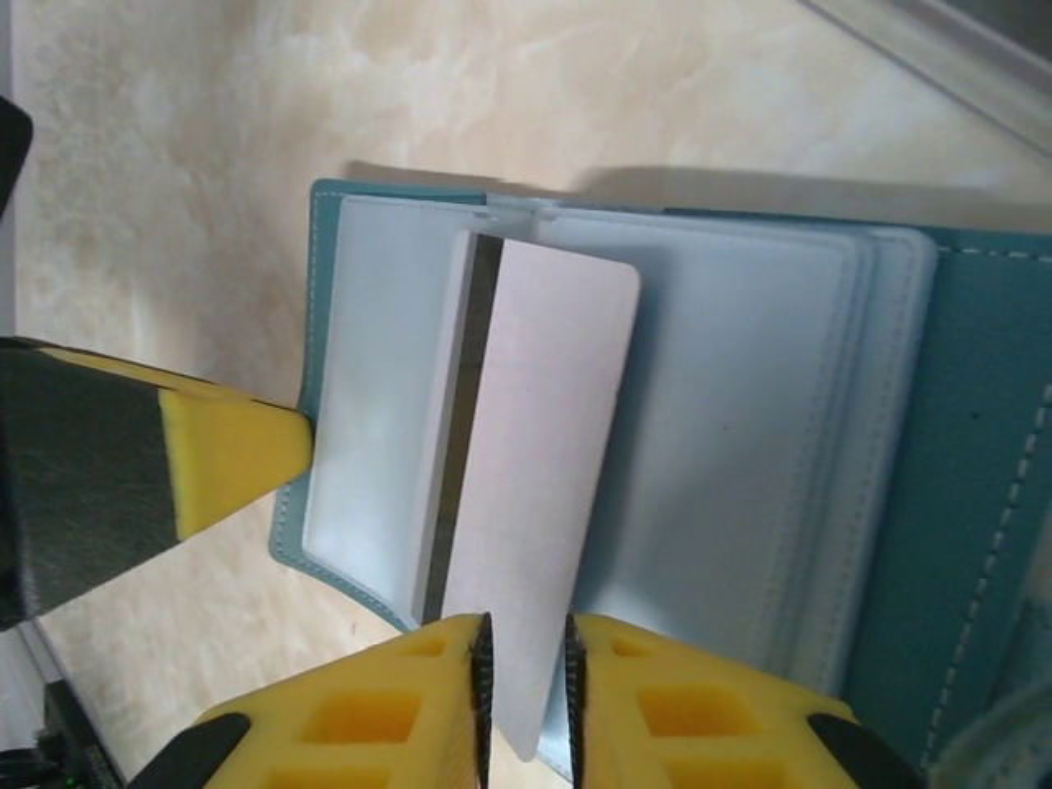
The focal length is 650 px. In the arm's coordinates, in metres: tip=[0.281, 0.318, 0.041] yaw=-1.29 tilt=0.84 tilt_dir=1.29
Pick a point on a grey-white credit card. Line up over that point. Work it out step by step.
Grey-white credit card: pixel (543, 444)
Going straight down, the gripper lands at: (600, 614)
Gap right in the picture ≈ -0.010 m
Gap up in the picture ≈ 0.027 m
Picture right, in the arm's axes = (cos(yaw), sin(yaw)) = (cos(-1.29), sin(-1.29)) = (0.277, -0.961)
Picture up, in the arm's axes = (-sin(yaw), cos(yaw)) = (0.961, 0.277)
Move = gap right × picture right + gap up × picture up = -0.010 × (0.277, -0.961) + 0.027 × (0.961, 0.277) = (0.023, 0.017) m
Target = tip + move = (0.281, 0.318) + (0.023, 0.017) = (0.304, 0.335) m
Distance to move = √(0.023² + 0.017²) = 0.029 m
Lined up to begin with (within 0.02 m)? 0.029 ≥ 0.02, so no
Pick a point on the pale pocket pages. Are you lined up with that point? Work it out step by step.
Pale pocket pages: pixel (740, 444)
Going straight down, the gripper lands at: (600, 614)
Gap right in the picture ≈ 0.024 m
Gap up in the picture ≈ 0.029 m
Picture right, in the arm's axes = (cos(yaw), sin(yaw)) = (cos(-1.29), sin(-1.29)) = (0.277, -0.961)
Picture up, in the arm's axes = (-sin(yaw), cos(yaw)) = (0.961, 0.277)
Move = gap right × picture right + gap up × picture up = 0.024 × (0.277, -0.961) + 0.029 × (0.961, 0.277) = (0.035, -0.015) m
Target = tip + move = (0.281, 0.318) + (0.035, -0.015) = (0.316, 0.303) m
Distance to move = √(0.035² + (-0.015)²) = 0.038 m
Lined up (within 0.02 m)? 0.038 ≥ 0.02, so no
